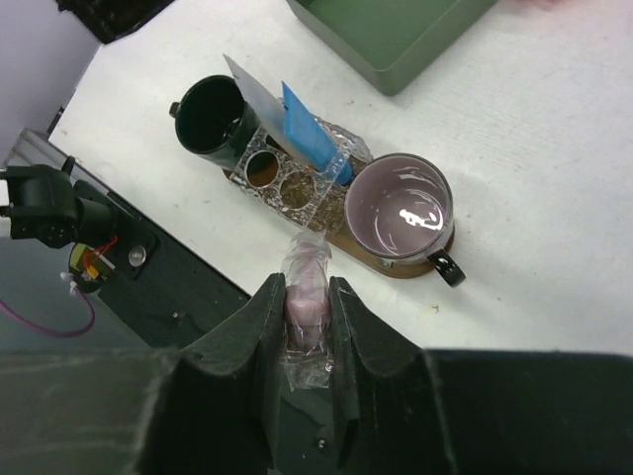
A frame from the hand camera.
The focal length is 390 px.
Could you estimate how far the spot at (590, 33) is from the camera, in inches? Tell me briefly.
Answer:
In camera coordinates, the spot at (590, 33) has a depth of 15.6 inches.
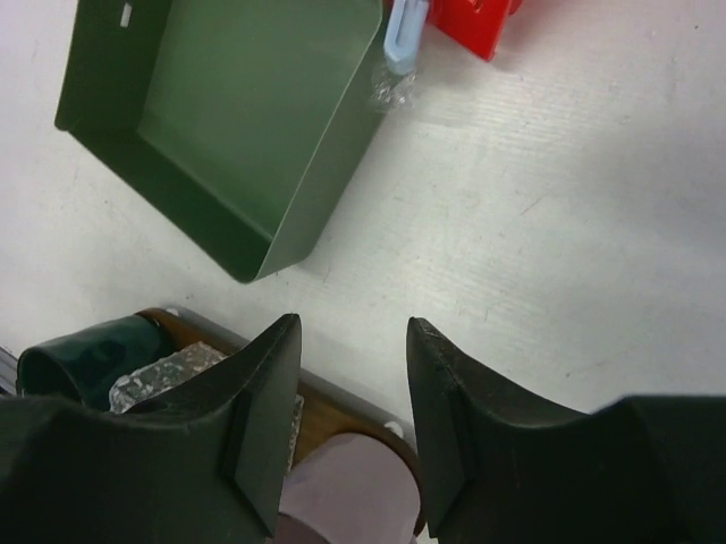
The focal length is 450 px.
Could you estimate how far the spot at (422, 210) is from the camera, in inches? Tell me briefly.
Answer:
In camera coordinates, the spot at (422, 210) has a depth of 11.0 inches.
